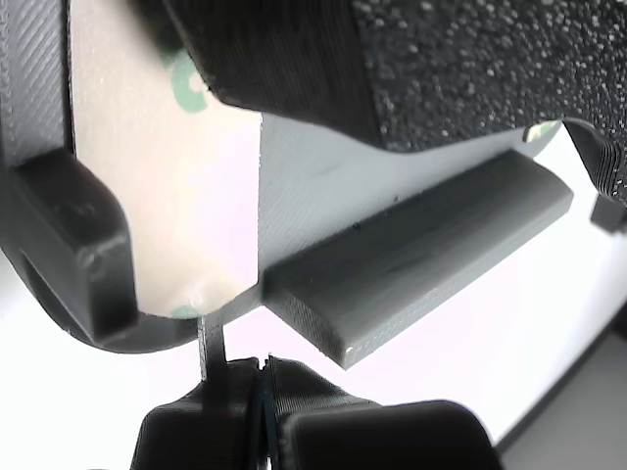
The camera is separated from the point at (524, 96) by 2.6 inches.
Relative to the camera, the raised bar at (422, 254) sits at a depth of 5.2 inches.
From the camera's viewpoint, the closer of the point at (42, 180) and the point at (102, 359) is the point at (42, 180).
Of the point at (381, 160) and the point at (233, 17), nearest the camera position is the point at (233, 17).
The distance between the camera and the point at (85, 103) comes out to 2.9 inches.
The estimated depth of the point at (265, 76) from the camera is 2.6 inches.
